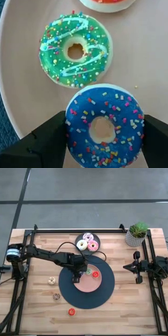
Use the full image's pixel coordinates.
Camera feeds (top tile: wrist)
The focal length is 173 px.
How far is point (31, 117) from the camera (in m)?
0.11
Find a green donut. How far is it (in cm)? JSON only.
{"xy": [76, 48], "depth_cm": 11.5}
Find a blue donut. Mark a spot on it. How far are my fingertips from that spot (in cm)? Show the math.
Where the fingertips would meet: at (104, 120), depth ~ 11.0 cm
Blue donut: at (103, 128), depth ~ 9.1 cm
Ahead = object depth - fingertip depth = 9.1 - 11.0 = -1.9 cm
Right of the fingertips ~ -0.3 cm
Down from the fingertips ~ 0.1 cm
Distance = sqrt(ahead**2 + right**2 + down**2) = sqrt((-1.9)**2 + (-0.3)**2 + 0.1**2) = 1.9 cm
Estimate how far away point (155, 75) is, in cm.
12.6
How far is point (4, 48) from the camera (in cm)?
10.6
